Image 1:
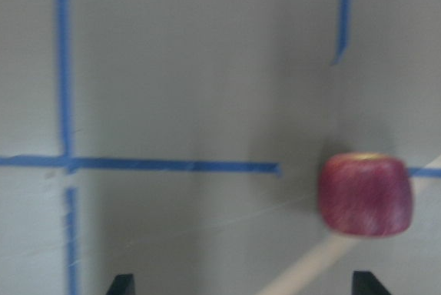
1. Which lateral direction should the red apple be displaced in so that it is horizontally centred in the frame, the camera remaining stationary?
left
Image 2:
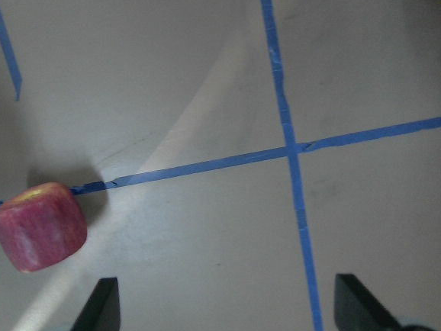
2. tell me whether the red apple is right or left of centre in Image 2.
left
